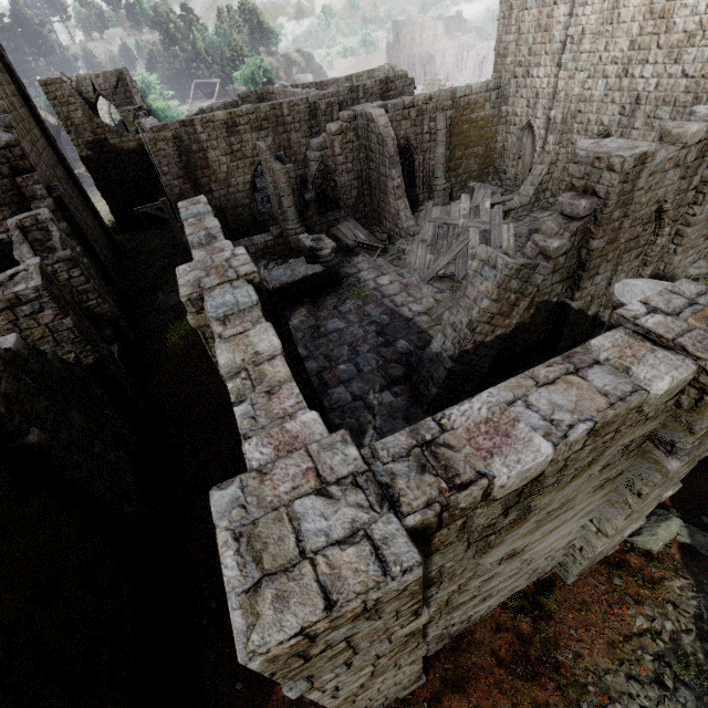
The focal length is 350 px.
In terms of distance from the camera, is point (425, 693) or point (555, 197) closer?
point (425, 693)

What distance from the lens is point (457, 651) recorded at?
6637 millimetres

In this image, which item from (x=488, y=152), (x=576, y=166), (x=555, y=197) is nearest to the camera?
(x=576, y=166)

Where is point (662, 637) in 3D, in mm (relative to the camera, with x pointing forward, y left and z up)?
(6332, -5511, -5076)

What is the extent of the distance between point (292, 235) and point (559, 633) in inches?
764

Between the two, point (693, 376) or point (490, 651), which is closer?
point (693, 376)

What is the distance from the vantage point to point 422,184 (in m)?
22.6

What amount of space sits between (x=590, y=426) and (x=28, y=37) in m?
129

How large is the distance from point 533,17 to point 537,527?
25454 mm

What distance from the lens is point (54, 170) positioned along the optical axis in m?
19.2

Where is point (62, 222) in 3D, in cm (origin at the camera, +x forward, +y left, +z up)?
(1552, 1278, 575)

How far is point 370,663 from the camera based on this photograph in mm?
3547

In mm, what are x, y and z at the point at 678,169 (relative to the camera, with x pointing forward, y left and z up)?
(9930, -9107, 5167)

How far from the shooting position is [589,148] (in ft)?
29.1

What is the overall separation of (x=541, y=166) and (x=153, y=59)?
9607cm

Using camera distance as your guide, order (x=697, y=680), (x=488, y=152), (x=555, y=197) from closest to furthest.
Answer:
(x=697, y=680) < (x=555, y=197) < (x=488, y=152)

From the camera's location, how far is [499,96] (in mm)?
21609

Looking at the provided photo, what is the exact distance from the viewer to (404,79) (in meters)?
22.4

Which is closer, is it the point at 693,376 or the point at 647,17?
the point at 693,376

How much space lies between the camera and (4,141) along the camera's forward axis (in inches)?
555

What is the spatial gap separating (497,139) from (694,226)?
1550cm

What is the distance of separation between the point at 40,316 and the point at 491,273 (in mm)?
11736

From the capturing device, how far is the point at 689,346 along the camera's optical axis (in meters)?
3.60
